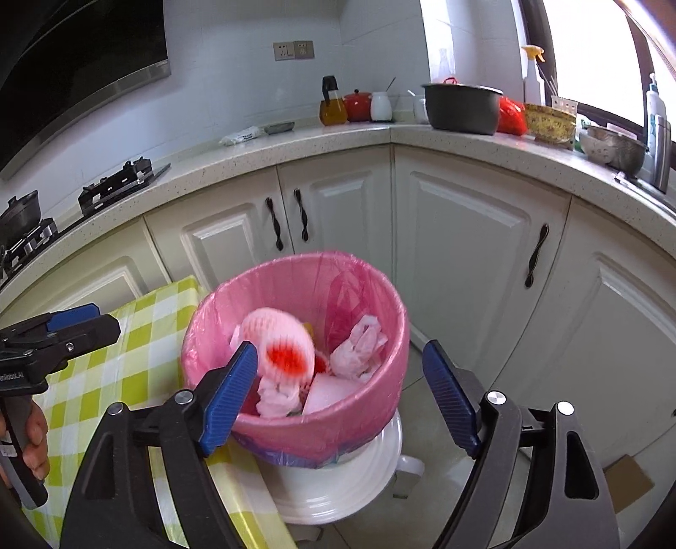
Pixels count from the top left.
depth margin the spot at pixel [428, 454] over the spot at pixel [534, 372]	9.1 in
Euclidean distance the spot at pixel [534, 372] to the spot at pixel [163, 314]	30.0 in
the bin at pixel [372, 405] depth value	7.9 in
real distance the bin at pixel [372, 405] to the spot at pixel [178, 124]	42.6 in
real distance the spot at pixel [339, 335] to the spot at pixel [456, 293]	13.9 in
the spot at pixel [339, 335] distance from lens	16.3 in
